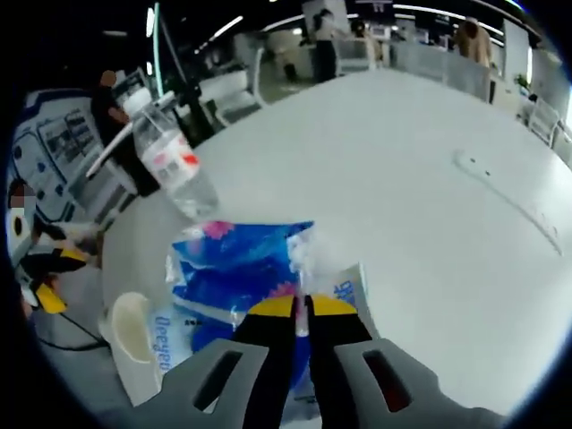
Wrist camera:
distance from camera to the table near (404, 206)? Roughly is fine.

172 mm

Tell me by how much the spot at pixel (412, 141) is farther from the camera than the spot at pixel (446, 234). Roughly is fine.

93 mm

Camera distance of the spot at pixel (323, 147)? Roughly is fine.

265 mm

